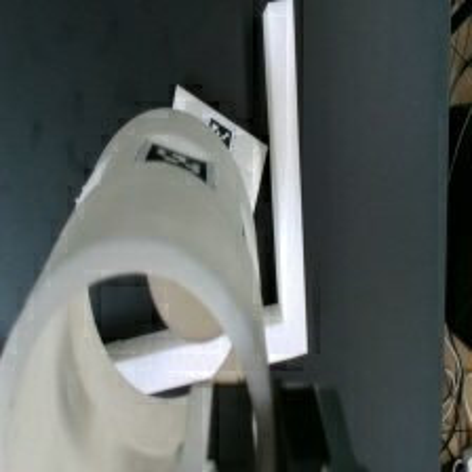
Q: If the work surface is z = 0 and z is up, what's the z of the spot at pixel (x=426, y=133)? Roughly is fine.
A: Its height is 0 centimetres.
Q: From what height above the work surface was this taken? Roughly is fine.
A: It's 31 centimetres up.
